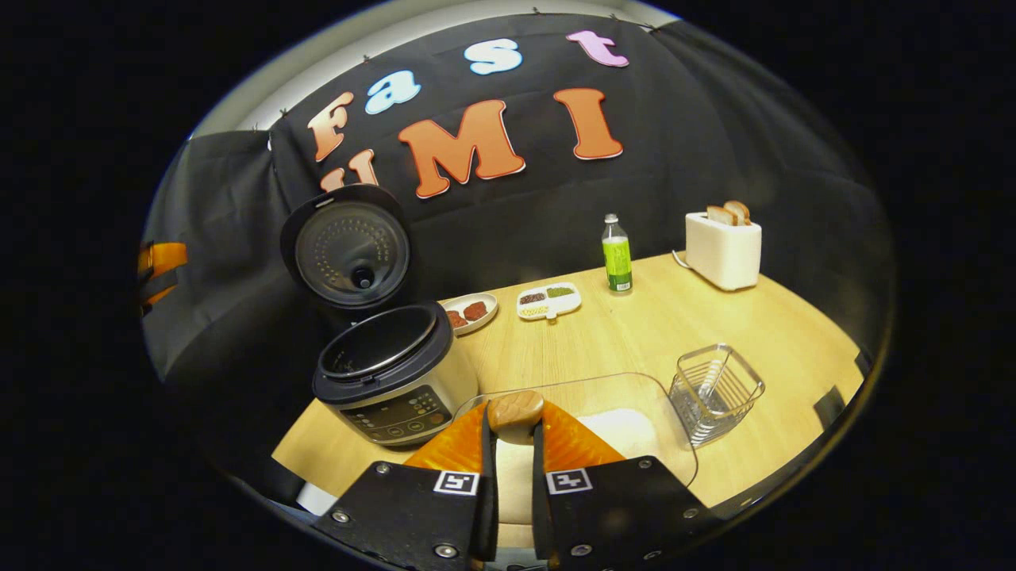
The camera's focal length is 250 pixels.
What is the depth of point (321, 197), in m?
0.27
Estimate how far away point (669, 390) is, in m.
0.26
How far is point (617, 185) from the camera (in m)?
0.69
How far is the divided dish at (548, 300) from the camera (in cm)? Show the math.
Actual span ~ 16.5 cm
Edge pixels: (516, 309), (580, 295)
Apparent span = sqrt((580 - 516)**2 + (309 - 295)**2) = 66 px
Depth = focal length * actual span / apparent span = 250 * 16.5 / 66 = 62.5 cm
